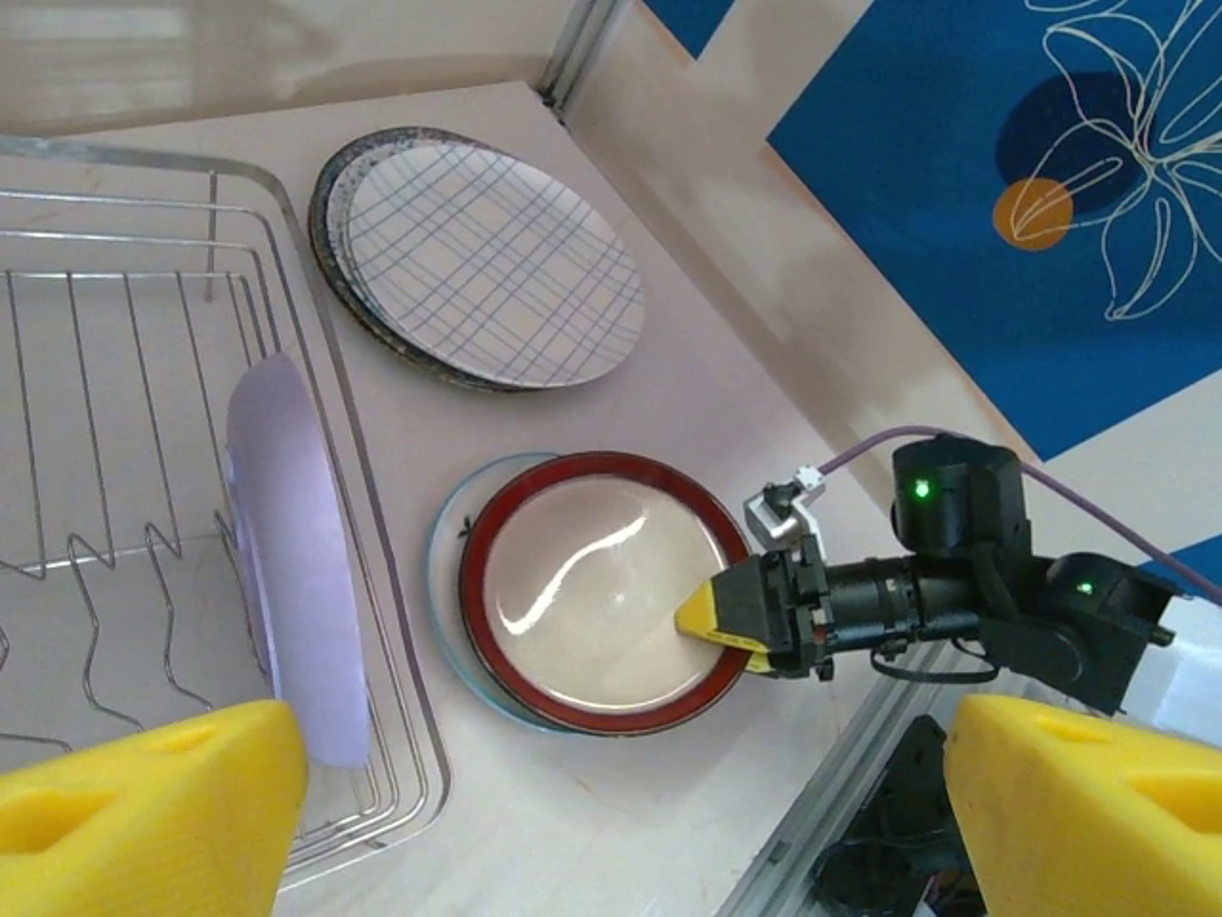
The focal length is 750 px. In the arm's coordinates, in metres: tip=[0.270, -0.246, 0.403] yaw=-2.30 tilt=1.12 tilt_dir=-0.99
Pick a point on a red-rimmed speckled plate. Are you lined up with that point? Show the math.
Red-rimmed speckled plate: pixel (583, 558)
Spot straight below the gripper: (277, 912)
Error right in the image ≈ 0.155 m
Error up in the image ≈ 0.221 m
Image right, in the arm's axes = (cos(yaw), sin(yaw)) = (cos(-2.30), sin(-2.30)) = (-0.666, -0.746)
Image up, in the arm's axes = (-sin(yaw), cos(yaw)) = (0.746, -0.666)
Move = error right × image right + error up × image up = 0.155 × (-0.666, -0.746) + 0.221 × (0.746, -0.666) = (0.062, -0.263) m
Goal = tip + move = (0.270, -0.246) + (0.062, -0.263) = (0.332, -0.509) m
Distance to move = √(0.062² + (-0.263)²) = 0.270 m
Lined up (within 0.02 m)? 0.270 ≥ 0.02, so no
